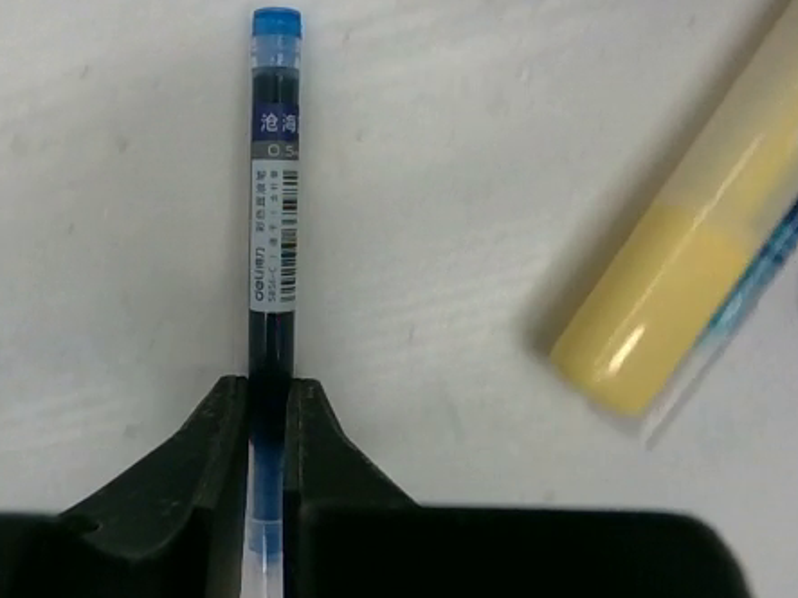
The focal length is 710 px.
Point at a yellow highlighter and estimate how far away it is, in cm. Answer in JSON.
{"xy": [789, 107], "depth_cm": 13.2}
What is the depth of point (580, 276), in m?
0.153
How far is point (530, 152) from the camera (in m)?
0.145
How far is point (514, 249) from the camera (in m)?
0.151
